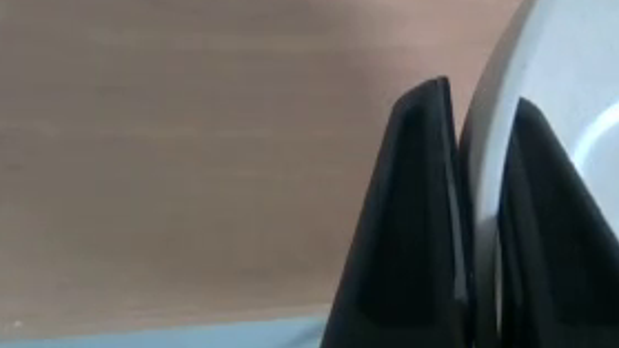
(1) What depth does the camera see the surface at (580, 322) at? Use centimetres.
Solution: Approximately 7.5 centimetres.
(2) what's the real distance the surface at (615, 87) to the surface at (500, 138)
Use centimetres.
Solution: Approximately 6.8 centimetres.
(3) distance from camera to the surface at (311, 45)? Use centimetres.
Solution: Approximately 24.2 centimetres.
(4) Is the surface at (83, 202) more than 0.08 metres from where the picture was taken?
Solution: Yes.
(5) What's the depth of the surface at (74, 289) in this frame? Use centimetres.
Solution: Approximately 18.9 centimetres.
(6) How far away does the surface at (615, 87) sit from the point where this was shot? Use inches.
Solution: Approximately 5.8 inches.
